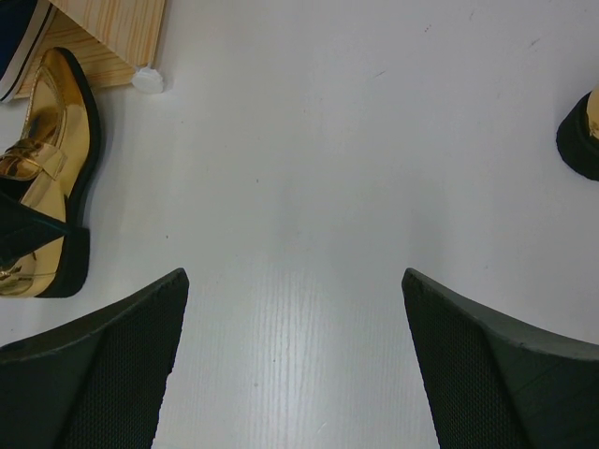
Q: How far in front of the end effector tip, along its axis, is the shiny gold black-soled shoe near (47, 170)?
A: 21.9 centimeters
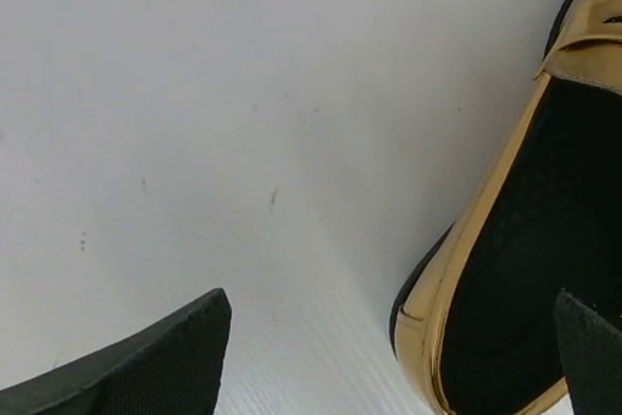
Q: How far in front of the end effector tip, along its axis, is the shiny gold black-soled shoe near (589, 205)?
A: 8.9 centimeters
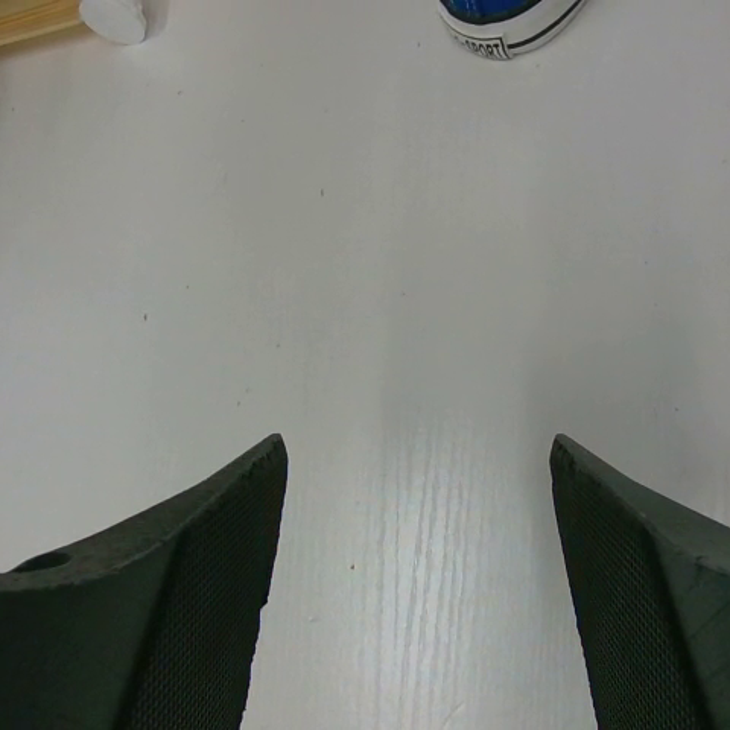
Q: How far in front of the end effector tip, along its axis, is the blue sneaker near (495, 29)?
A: 19.7 centimeters
